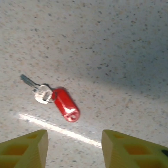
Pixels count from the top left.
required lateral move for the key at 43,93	Left
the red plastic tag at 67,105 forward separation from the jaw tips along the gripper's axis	81 mm
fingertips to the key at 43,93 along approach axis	94 mm
